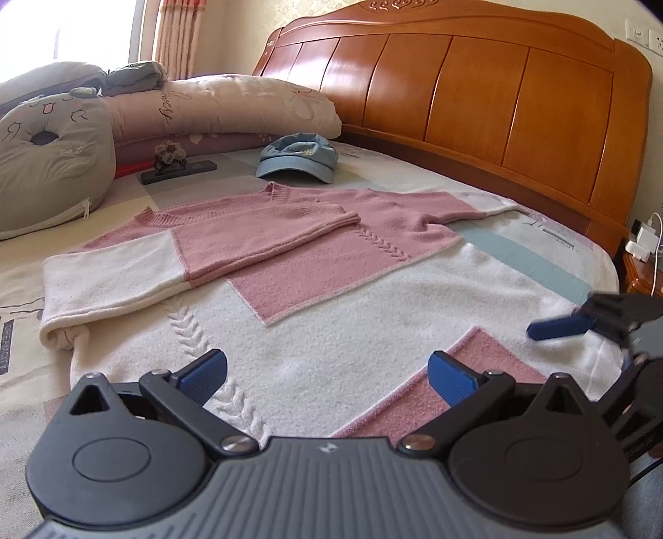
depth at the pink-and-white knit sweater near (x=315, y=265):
29 cm
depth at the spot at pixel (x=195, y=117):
62 cm
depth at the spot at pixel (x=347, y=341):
22 cm
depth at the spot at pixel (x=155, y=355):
18 cm
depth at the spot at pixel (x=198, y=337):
20 cm
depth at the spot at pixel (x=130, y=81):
51 cm
